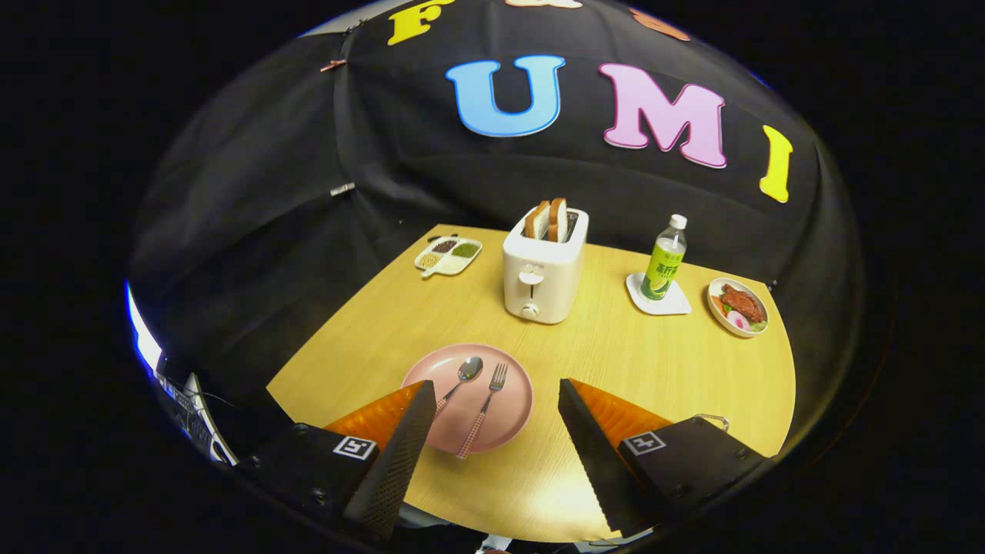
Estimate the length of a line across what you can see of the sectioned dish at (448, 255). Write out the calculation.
Actual size ≈ 18.3 cm
Opposite edges: (415, 258), (479, 252)
Apparent size = sqrt((479 - 415)^2 + (258 - 252)^2) = 64 px
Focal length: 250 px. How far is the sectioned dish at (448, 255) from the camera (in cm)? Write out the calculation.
Distance = focal length * actual size / apparent size = 250 * 18.3 / 64 = 71.5 cm
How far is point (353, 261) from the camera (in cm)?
92.9
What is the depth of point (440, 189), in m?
0.795
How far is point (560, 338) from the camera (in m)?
0.437
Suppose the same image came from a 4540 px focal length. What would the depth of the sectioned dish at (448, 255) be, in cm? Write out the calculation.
Distance = focal length * actual size / apparent size = 4540 * 18.3 / 64 = 1298.2 cm
